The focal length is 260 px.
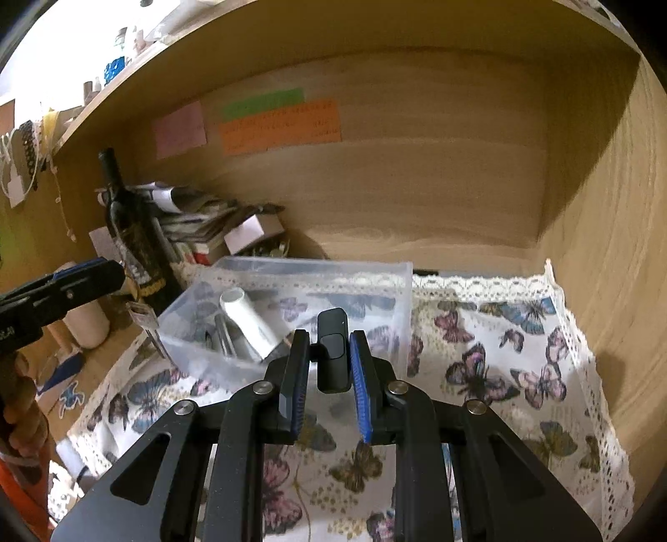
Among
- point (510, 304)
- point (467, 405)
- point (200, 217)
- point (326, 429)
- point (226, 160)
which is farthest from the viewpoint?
point (226, 160)

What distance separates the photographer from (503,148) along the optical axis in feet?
0.874

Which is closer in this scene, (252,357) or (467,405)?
(467,405)

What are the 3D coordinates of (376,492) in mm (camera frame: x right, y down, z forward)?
(38, 168, 146)

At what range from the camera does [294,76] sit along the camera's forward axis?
0.288 m

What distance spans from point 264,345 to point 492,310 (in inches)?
11.31

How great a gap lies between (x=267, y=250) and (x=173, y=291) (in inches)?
7.04

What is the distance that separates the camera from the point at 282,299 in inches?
14.58

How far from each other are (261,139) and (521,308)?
1.490 ft

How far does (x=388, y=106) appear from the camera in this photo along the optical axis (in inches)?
11.32

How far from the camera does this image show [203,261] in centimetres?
38.0

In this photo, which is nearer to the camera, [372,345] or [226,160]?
[372,345]

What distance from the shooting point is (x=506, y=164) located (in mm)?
278

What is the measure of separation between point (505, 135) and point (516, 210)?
0.116m

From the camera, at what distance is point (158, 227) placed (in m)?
0.338

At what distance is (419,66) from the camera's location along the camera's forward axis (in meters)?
0.240

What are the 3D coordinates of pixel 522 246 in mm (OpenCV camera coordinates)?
(321, -50, 332)

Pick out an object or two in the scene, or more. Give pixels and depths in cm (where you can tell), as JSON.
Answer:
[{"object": "clear plastic box", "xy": [387, 287]}, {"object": "butterfly cloth", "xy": [500, 375], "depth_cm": 20.9}, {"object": "white tube", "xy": [250, 323], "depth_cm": 29.1}, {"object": "black key fob", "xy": [333, 350], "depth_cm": 11.7}]
